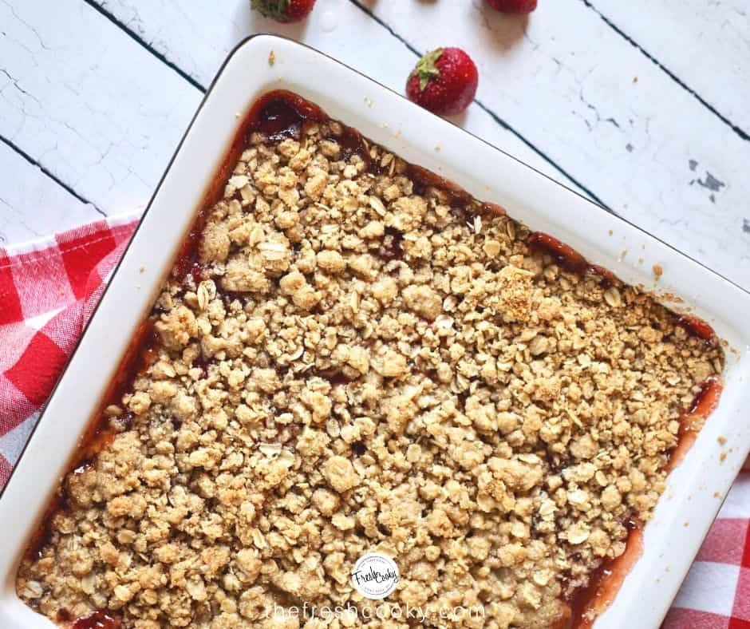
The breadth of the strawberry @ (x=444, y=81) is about 0.033 meters.
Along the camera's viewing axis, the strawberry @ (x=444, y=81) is 0.575 meters out.
